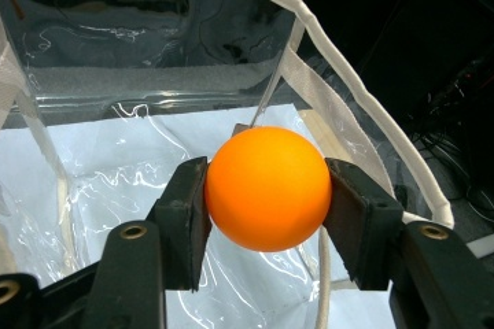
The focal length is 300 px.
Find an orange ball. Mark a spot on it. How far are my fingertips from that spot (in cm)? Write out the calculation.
Where the fingertips would meet: at (264, 181), depth ≈ 11.2 cm
Orange ball: at (268, 192), depth ≈ 8.1 cm
Forward = object depth - fingertip depth = 8.1 - 11.2 = -3.1 cm
Right of the fingertips ≈ -0.1 cm
Down from the fingertips ≈ 0.1 cm
Distance = sqrt(forward^2 + right^2 + down^2) = sqrt((-3.1)^2 + (-0.1)^2 + 0.1^2) = 3.1 cm
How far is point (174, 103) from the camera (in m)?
0.345
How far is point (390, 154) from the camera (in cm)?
20.5
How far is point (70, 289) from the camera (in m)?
0.062
